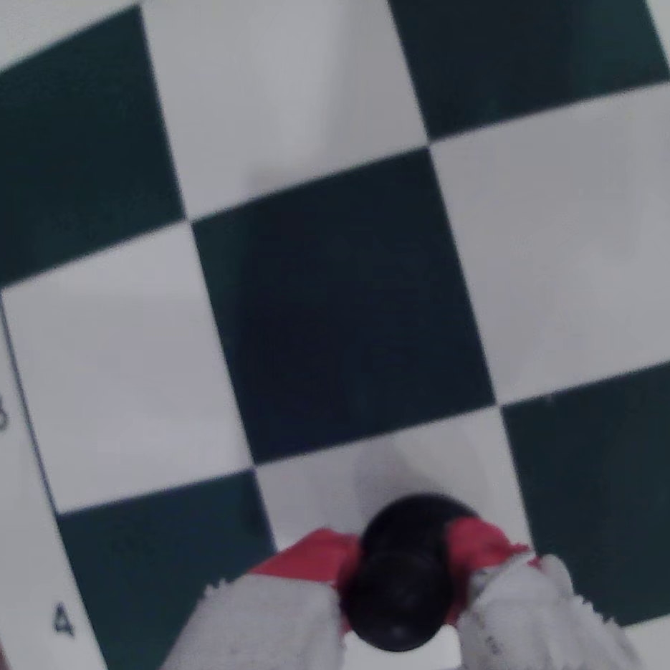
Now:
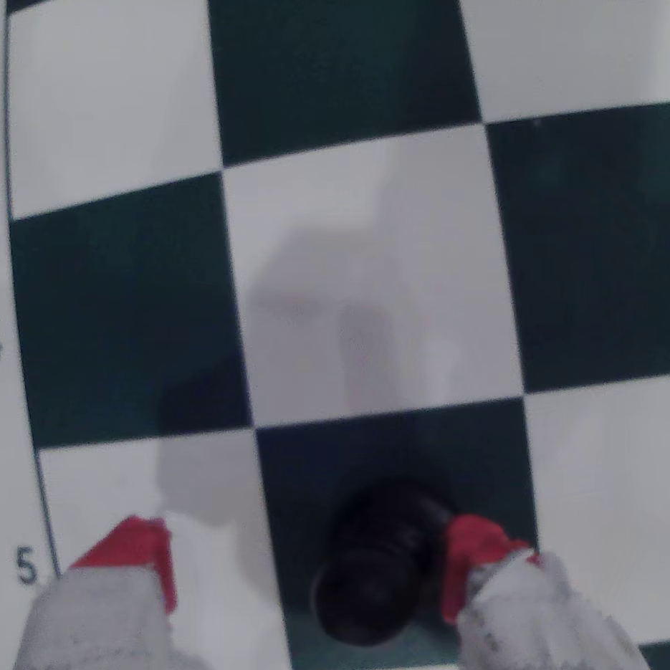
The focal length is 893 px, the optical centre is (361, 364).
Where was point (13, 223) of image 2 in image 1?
[58, 515]
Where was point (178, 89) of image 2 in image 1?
[196, 388]
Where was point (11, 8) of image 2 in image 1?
[2, 289]
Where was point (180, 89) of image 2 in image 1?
[198, 387]
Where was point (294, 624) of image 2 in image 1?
out of view
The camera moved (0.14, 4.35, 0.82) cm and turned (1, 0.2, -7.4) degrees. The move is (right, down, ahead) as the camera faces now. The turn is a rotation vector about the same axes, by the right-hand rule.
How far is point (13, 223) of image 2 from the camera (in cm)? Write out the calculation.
In image 1: (58, 515)
Lens distortion: too large to triangulate
Depth ≈ 13.0 cm
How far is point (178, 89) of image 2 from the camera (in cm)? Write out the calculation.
In image 1: (196, 388)
Lens distortion: too large to triangulate
Depth ≈ 12.4 cm
